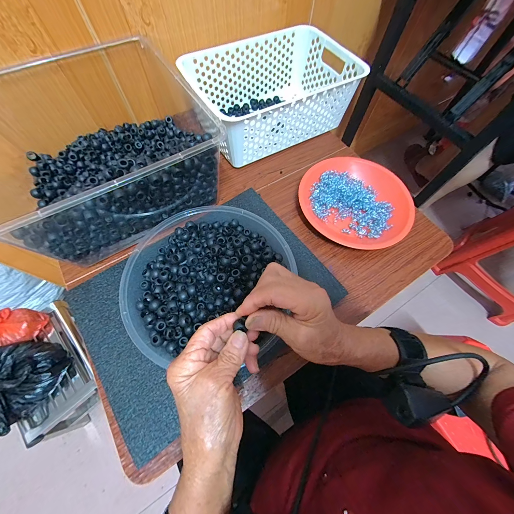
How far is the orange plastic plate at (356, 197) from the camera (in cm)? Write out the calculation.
Endpoints: (299, 205), (414, 205)
Actual size ≈ 20.7 cm
Apparent size = 414 - 299 = 115 px
Focal length ≈ 230 px
Distance from the camera = focal length · actual size / apparent size = 230 · 20.7 / 115 = 41.4 cm
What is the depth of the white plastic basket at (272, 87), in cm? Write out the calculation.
Endpoints: (175, 63), (369, 72)
Actual size ≈ 39.3 cm
Apparent size = √((369 - 175)² + (72 - 63)²) = 194 px
Distance from the camera = focal length · actual size / apparent size = 230 · 39.3 / 194 = 46.6 cm
